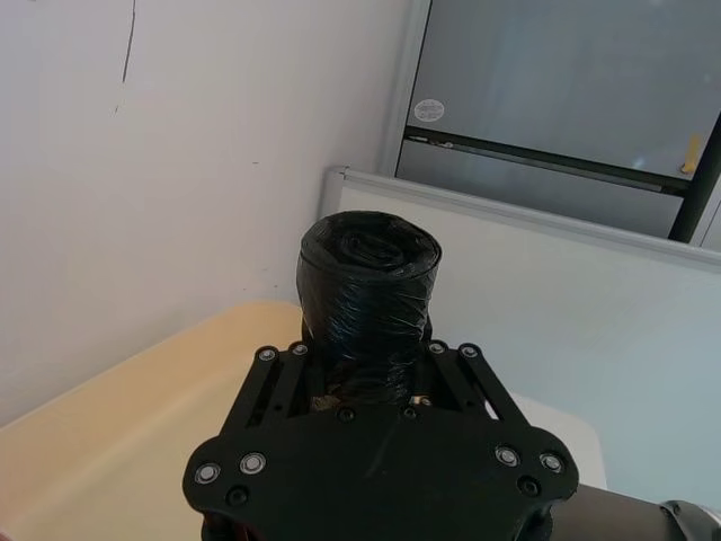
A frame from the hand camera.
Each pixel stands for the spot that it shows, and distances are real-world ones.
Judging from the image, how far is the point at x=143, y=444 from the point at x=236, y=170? about 0.303 m
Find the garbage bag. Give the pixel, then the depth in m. x=367, y=300, 0.141 m
